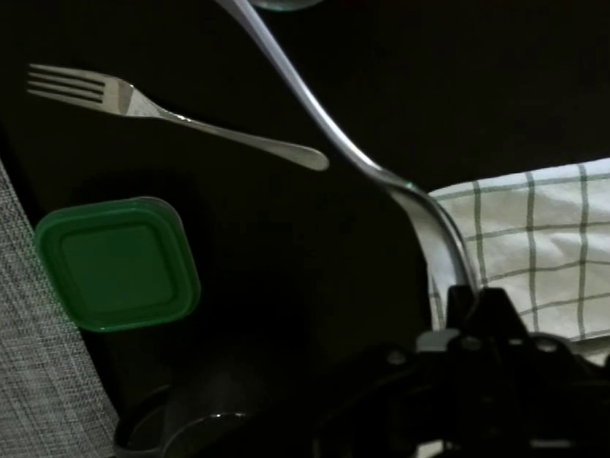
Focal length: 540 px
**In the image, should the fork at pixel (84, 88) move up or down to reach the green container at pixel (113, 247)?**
down

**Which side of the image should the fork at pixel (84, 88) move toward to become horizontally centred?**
right

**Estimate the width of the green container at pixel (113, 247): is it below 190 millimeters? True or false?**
true

